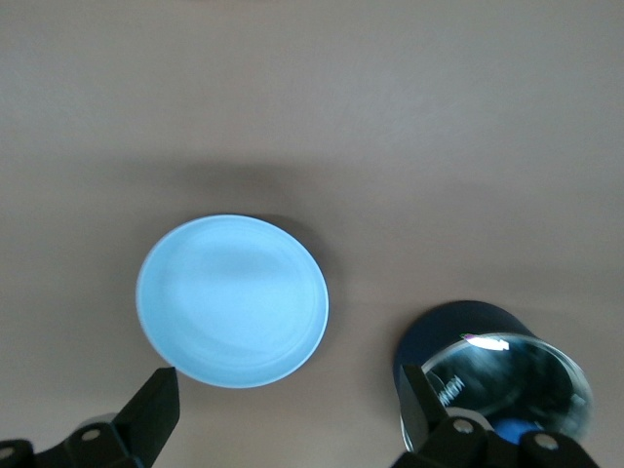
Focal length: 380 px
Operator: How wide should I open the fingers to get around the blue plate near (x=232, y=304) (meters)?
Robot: 0.201 m
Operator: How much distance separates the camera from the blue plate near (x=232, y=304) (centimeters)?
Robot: 41.8 cm
